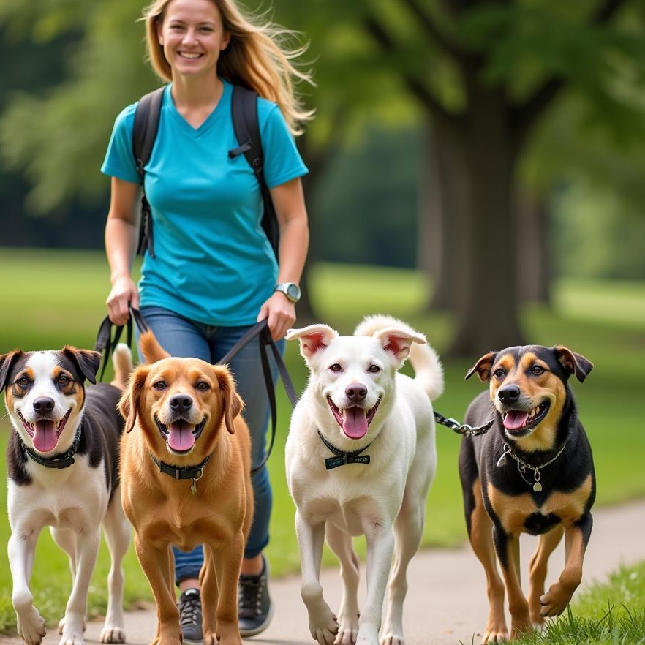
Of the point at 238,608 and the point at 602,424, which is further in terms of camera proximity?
the point at 602,424

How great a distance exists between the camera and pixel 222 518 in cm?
1107

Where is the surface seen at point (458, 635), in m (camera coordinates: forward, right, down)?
(13.33, 0.72, 1.65)

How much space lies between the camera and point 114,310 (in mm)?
12563

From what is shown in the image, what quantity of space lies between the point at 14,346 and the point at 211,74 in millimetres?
36340

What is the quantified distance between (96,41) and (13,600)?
52.4m

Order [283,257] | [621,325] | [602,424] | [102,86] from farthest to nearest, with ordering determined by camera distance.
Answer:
[621,325]
[102,86]
[602,424]
[283,257]

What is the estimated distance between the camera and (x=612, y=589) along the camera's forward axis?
47.6 ft

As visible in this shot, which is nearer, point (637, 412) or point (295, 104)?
point (295, 104)

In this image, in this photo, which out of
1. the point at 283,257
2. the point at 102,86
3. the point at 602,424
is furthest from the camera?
the point at 102,86

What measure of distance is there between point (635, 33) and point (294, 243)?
3076cm

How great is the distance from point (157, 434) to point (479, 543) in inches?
94.3

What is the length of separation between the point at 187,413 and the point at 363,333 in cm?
180

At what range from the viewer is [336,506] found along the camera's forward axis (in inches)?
451

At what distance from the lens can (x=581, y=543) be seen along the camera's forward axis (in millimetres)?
11357

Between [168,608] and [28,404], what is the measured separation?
1103 mm

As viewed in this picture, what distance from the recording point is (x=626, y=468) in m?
29.8

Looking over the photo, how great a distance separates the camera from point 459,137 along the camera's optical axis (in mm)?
48005

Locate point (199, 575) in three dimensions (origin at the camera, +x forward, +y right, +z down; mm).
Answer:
(12771, -624, 1279)

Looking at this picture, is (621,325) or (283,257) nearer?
(283,257)

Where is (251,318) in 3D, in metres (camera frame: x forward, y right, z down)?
(12.88, -0.36, -0.02)

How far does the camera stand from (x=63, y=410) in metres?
11.1

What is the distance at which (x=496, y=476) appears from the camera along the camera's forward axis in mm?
11631
